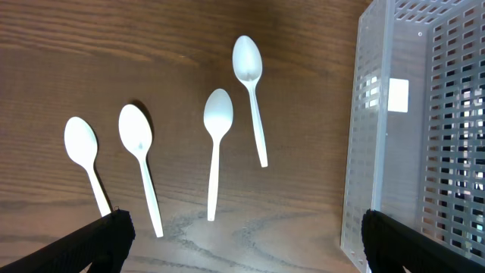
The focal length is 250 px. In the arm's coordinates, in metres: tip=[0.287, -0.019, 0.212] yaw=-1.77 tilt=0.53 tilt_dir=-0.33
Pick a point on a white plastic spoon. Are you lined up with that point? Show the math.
White plastic spoon: at (217, 111)
Spot straight below the gripper: (229, 174)
Gap right in the image ≈ -0.016 m
Gap up in the image ≈ 0.080 m
Image right, in the arm's axes = (cos(yaw), sin(yaw)) = (cos(-1.77), sin(-1.77)) = (-0.198, -0.980)
Image up, in the arm's axes = (-sin(yaw), cos(yaw)) = (0.980, -0.198)
Move = gap right × image right + gap up × image up = -0.016 × (-0.198, -0.980) + 0.080 × (0.980, -0.198) = (0.082, 0.000) m
New position = tip + move = (0.287, -0.019) + (0.082, 0.000) = (0.369, -0.019) m
Length of the move = √(0.082² + 0.000²) = 0.082 m
Lined up (within 0.02 m)? 0.082 ≥ 0.02, so no
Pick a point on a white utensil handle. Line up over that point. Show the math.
White utensil handle: at (152, 202)
Spot straight below the gripper: (229, 174)
Gap right in the image ≈ -0.096 m
Gap up in the image ≈ -0.036 m
Image right, in the arm's axes = (cos(yaw), sin(yaw)) = (cos(-1.77), sin(-1.77)) = (-0.198, -0.980)
Image up, in the arm's axes = (-sin(yaw), cos(yaw)) = (0.980, -0.198)
Move = gap right × image right + gap up × image up = -0.096 × (-0.198, -0.980) + (-0.036) × (0.980, -0.198) = (-0.016, 0.101) m
New position = tip + move = (0.287, -0.019) + (-0.016, 0.101) = (0.271, 0.082) m
Length of the move = √((-0.016)² + 0.101²) = 0.102 m
Lined up already (within 0.02 m)? 0.102 ≥ 0.02, so no
